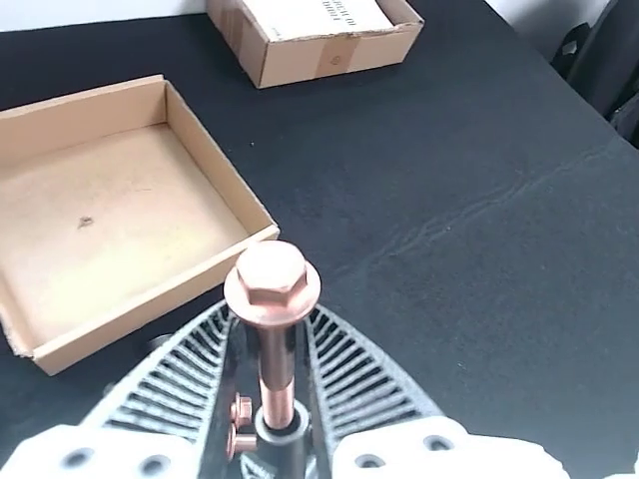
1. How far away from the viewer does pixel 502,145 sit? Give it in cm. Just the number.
49.9
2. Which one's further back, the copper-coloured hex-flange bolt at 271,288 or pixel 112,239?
pixel 112,239
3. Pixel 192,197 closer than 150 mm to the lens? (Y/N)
N
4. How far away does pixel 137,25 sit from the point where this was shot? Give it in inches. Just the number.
16.5
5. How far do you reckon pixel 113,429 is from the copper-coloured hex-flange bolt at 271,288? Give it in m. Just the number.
0.041
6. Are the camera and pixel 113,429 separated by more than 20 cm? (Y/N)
N
